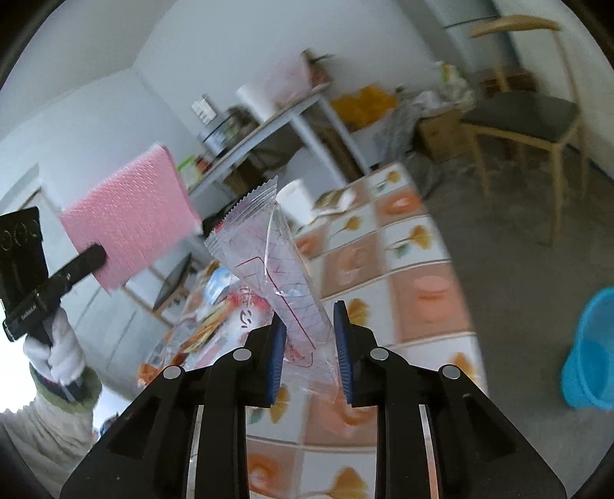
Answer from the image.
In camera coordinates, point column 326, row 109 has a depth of 118.1 cm.
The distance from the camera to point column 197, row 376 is 6.7 cm.
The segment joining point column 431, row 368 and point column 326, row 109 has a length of 137.3 cm.
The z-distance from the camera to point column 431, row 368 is 17.0 cm.
